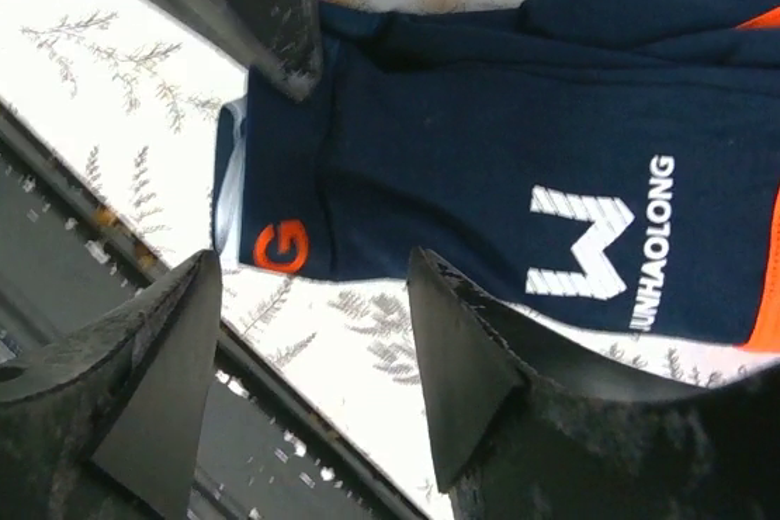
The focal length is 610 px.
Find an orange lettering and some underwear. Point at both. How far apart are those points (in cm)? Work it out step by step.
Orange lettering: at (291, 238), depth ≈ 20.4 cm
Underwear: at (631, 146), depth ≈ 19.2 cm
Offset across the image ≈ 11.3 cm
Depth offset = 20.4 - 19.2 = 1.2 cm
Distance = sqrt(offset across the image^2 + depth offset^2) = sqrt(11.3^2 + 1.2^2) = 11.4 cm
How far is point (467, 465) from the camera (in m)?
0.09
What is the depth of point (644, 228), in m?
0.20
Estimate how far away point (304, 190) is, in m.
0.21
